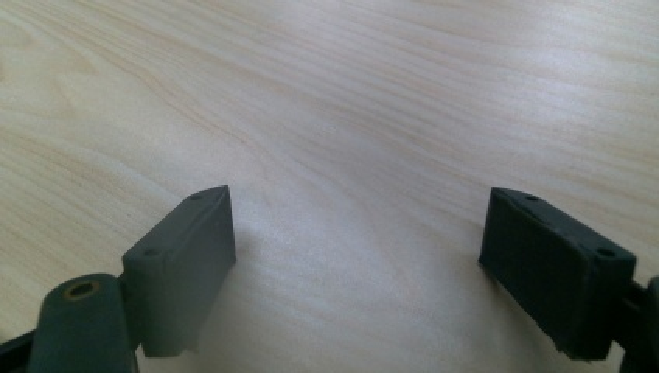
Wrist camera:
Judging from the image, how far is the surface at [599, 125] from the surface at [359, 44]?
roughly 0.100 metres
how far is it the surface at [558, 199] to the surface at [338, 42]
roughly 0.107 metres
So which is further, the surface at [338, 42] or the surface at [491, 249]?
the surface at [338, 42]
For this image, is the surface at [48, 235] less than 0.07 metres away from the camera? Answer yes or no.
no
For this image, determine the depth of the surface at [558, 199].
roughly 0.112 metres
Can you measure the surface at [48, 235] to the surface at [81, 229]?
roughly 0.010 metres
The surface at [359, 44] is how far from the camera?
roughly 0.150 metres
